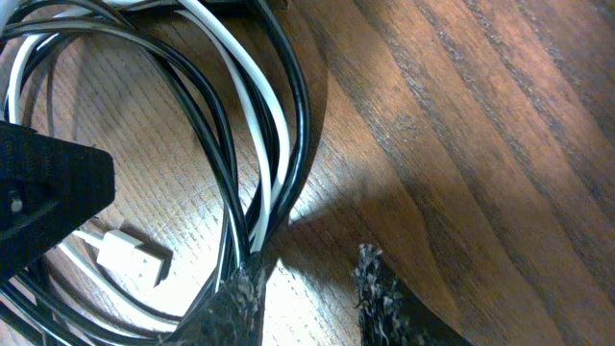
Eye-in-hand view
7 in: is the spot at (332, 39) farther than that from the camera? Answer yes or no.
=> no
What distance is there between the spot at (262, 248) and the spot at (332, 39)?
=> approx. 2.7 in
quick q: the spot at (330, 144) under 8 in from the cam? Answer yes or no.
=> yes
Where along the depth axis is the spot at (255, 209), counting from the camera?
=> approx. 4.0 in
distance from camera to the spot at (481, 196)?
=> approx. 3.3 in
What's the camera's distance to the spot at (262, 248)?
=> approx. 4.0 in
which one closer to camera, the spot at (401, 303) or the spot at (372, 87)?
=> the spot at (401, 303)
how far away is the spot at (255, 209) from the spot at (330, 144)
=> approx. 1.2 in
